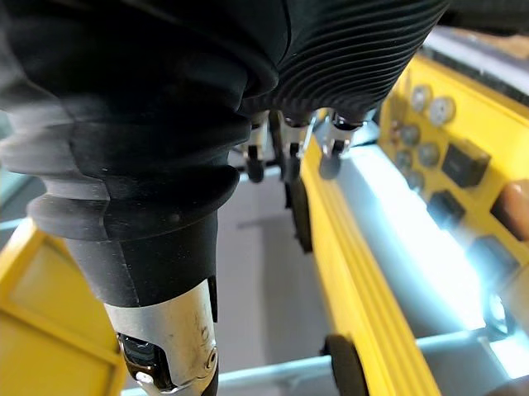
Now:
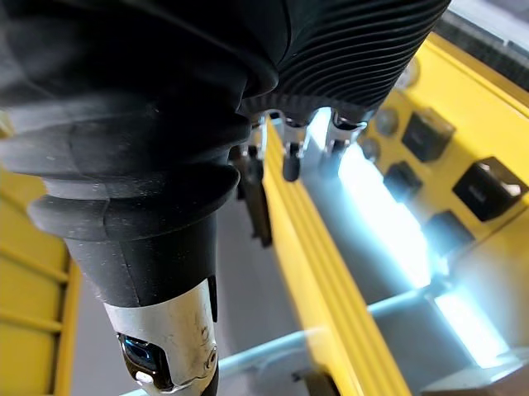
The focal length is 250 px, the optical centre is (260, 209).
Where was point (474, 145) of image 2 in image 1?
[508, 169]
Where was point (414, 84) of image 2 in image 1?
[451, 120]
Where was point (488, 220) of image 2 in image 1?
[526, 240]
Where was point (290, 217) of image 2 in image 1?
[326, 207]
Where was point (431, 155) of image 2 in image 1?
[469, 181]
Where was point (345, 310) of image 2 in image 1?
[364, 275]
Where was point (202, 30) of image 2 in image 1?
on the gripper
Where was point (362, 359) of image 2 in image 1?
[374, 309]
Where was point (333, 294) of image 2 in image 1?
[355, 262]
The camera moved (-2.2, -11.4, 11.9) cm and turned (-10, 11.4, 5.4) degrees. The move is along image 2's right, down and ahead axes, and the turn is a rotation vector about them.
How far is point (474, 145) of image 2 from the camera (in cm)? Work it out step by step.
Match in image 1: (508, 169)
Lens distortion: small
Corrected for the turn = (508, 169) rotated by (10, -11.4, -5.4) degrees = (427, 113)
Shift in x = 427 - 474 = -47 px
Pixels from centre = 427 - 260 = 167 px
Depth = (focal length × move right - pixels from centre × move ahead) / shift = (250 × (-2.2) - 167 × 11.9) / (-47) = (-550 - 1987.3) / (-47) = -2537.3 / (-47) = 54.0 cm
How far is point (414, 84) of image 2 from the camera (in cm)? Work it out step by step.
Match in image 1: (451, 120)
Lens distortion: small
Corrected for the turn = (451, 120) rotated by (10, -11.4, -5.4) degrees = (383, 66)
Shift in x = 383 - 414 = -31 px
Pixels from centre = 383 - 260 = 123 px
Depth = (focal length × move right - pixels from centre × move ahead) / shift = (250 × (-2.2) - 123 × 11.9) / (-31) = (-550 - 1463.7) / (-31) = -2013.7 / (-31) = 65.0 cm
